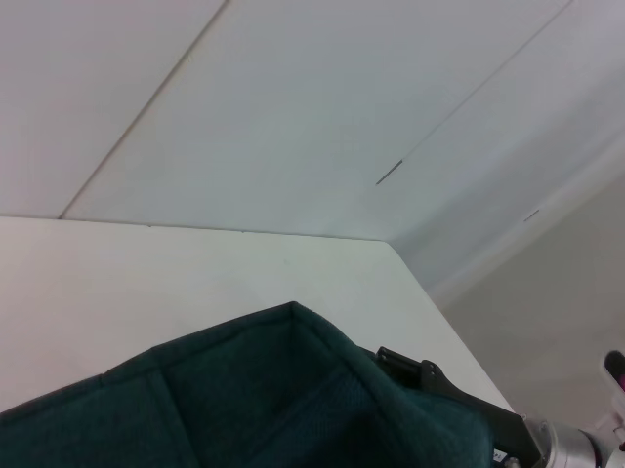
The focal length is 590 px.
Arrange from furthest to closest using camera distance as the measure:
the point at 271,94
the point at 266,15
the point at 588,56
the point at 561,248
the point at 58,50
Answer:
1. the point at 561,248
2. the point at 588,56
3. the point at 271,94
4. the point at 266,15
5. the point at 58,50

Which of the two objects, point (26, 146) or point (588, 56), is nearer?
point (26, 146)

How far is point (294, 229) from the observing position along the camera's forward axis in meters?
0.70

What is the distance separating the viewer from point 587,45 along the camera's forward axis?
0.69 meters

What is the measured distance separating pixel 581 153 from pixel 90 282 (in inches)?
35.85

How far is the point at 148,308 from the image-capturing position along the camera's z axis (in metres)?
0.46

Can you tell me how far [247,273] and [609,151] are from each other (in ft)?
2.84

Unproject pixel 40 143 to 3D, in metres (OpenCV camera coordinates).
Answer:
(-0.170, -0.060, 0.384)

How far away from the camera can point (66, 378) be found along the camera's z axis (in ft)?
1.22

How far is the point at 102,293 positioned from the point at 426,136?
0.40 meters

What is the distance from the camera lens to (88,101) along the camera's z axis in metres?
0.38

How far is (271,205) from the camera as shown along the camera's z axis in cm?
62.1

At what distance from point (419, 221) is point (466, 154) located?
165 millimetres

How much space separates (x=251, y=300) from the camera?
56.4 centimetres

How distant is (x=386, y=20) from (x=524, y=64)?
0.837 ft

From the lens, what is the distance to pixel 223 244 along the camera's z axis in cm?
59.5

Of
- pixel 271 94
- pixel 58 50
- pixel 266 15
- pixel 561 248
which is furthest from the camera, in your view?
pixel 561 248

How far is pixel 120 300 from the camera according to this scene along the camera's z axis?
44.6cm

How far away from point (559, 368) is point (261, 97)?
4.095 ft

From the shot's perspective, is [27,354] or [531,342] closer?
[27,354]

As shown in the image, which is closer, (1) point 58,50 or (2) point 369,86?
(1) point 58,50

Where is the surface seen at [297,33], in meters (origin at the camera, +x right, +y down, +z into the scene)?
(-0.007, -0.143, 0.420)

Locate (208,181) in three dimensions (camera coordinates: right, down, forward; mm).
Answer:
(-86, -48, 521)
